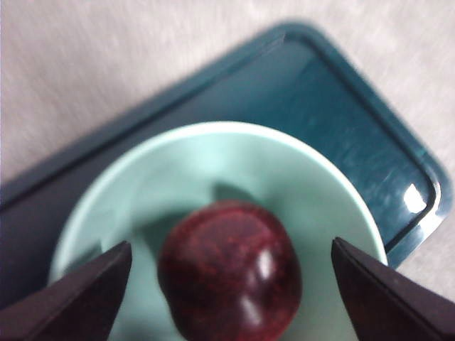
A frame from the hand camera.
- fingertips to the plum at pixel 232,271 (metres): 0.010
